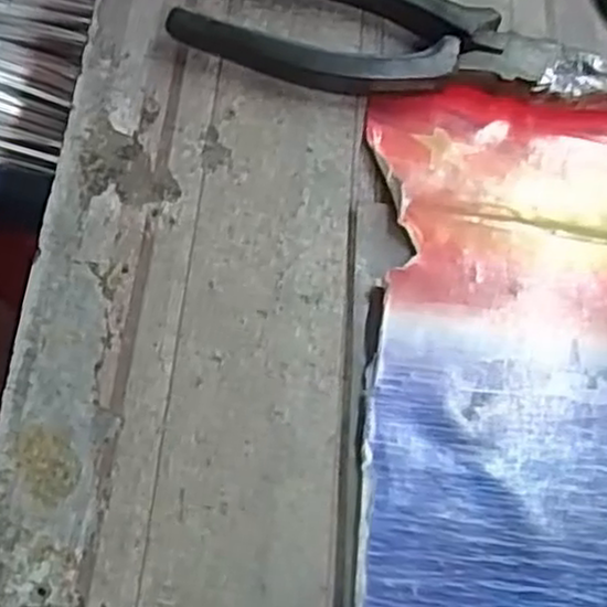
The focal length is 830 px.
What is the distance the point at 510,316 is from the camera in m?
0.277

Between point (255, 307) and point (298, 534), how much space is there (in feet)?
0.234

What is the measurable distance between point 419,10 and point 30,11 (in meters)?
0.235

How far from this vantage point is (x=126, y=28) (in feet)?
1.002

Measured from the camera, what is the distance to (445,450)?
0.844 ft

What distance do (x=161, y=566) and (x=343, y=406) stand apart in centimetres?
7.2

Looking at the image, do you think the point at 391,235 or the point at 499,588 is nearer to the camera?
the point at 499,588

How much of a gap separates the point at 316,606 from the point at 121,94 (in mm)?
184

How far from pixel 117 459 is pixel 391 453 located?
3.19 inches

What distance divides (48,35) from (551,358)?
0.312 m

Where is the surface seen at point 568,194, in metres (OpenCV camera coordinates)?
(0.090, -0.038, 0.299)

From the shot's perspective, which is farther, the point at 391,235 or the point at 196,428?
the point at 391,235

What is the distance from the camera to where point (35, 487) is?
0.785ft

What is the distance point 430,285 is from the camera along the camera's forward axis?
27.8cm

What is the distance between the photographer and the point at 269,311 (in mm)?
270

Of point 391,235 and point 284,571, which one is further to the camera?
point 391,235

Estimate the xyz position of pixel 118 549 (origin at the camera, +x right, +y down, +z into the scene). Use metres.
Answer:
(-0.053, 0.069, 0.236)

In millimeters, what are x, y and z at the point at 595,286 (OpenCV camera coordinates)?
(94, -6, 285)

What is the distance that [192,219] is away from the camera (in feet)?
0.920

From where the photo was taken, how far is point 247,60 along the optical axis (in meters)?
0.304

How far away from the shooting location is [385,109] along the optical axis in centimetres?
30.4
